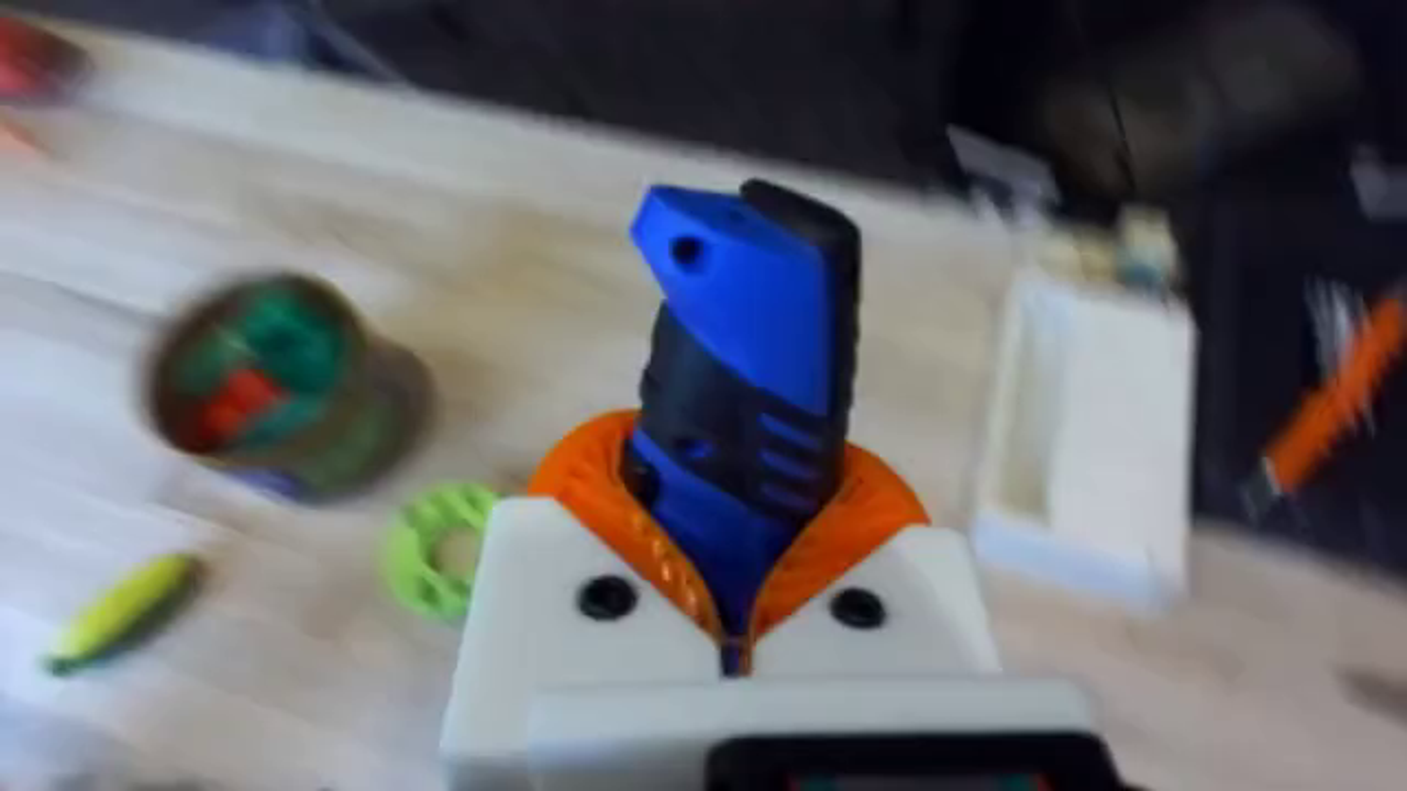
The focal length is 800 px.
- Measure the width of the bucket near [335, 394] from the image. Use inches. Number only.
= 6.4
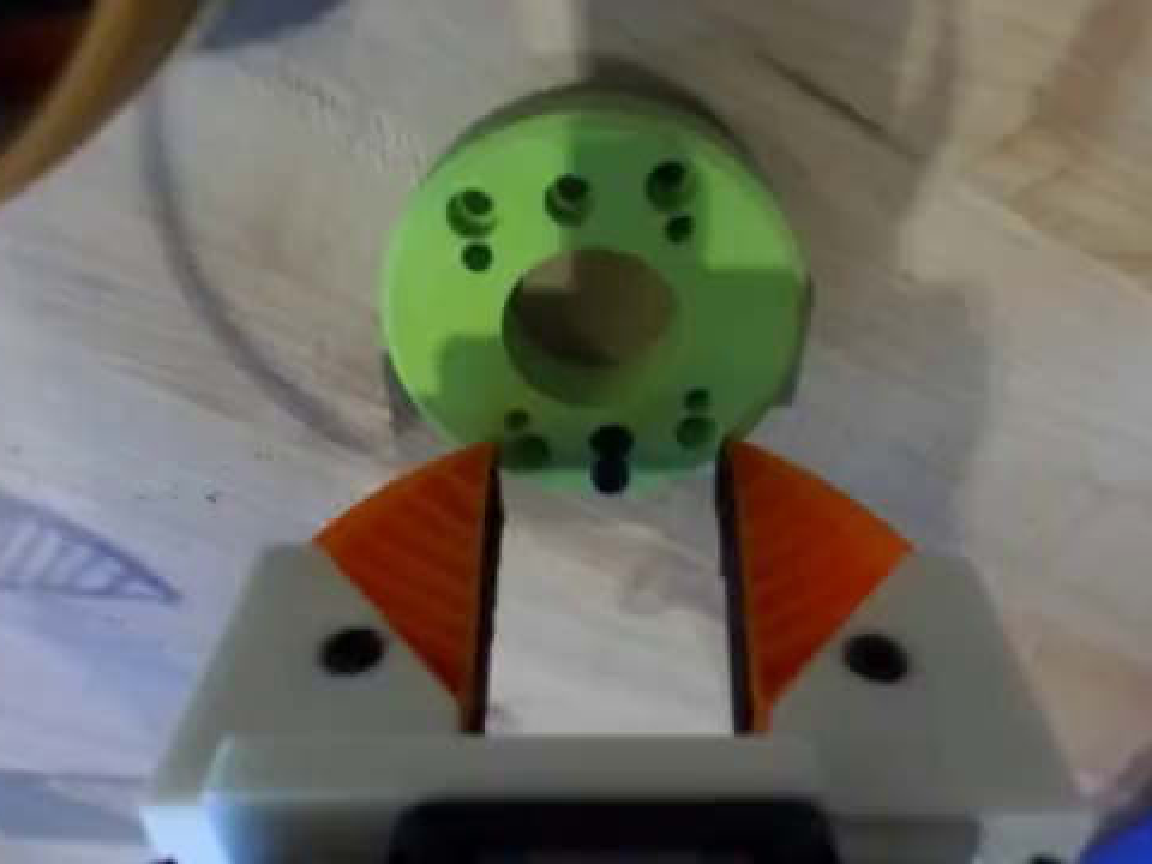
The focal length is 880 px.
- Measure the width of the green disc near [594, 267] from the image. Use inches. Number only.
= 3.4
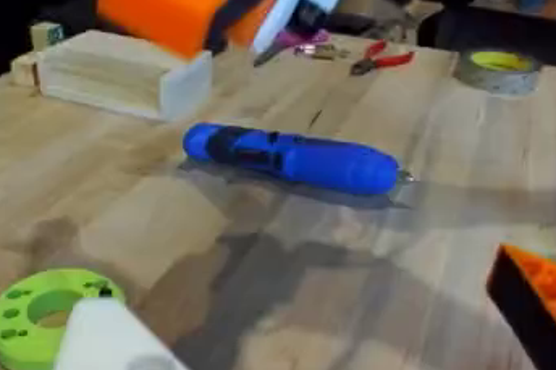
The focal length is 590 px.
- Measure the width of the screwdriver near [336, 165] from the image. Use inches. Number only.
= 1.7
